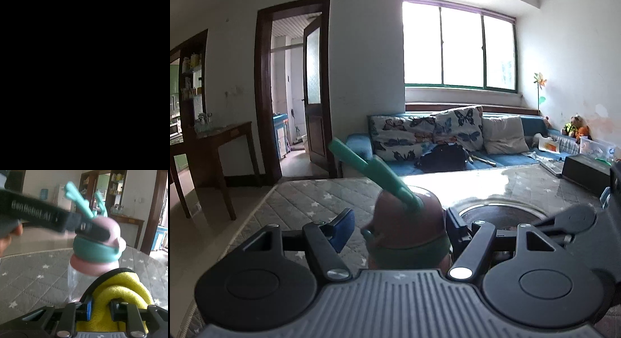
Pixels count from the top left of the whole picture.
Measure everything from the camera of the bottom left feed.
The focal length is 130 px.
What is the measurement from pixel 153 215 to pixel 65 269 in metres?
2.510

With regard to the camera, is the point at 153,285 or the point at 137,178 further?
the point at 137,178

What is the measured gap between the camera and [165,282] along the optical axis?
0.413 metres

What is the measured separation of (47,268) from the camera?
42.2 centimetres

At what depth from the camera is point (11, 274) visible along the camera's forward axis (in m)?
0.359

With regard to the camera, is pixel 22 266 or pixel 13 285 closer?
pixel 13 285

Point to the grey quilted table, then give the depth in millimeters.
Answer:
[32,278], 359 millimeters

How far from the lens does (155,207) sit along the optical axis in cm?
219.8

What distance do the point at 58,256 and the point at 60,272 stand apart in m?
0.132

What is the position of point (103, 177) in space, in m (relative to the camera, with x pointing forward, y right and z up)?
(3.674, 0.572, 2.582)

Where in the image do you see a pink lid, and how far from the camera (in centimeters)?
(115, 230), 15.4 centimeters

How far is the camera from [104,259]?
167 millimetres

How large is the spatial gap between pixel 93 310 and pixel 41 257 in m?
0.435

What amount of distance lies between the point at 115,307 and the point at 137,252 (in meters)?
0.671

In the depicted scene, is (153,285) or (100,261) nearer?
(100,261)

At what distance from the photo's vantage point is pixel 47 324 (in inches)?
2.59

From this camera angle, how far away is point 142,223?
248.8cm

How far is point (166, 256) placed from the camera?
119.05 inches

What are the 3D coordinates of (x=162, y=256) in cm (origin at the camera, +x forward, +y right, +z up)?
(300.0, 211.8, -2.4)

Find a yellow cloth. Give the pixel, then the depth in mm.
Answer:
(117, 285), 108 mm
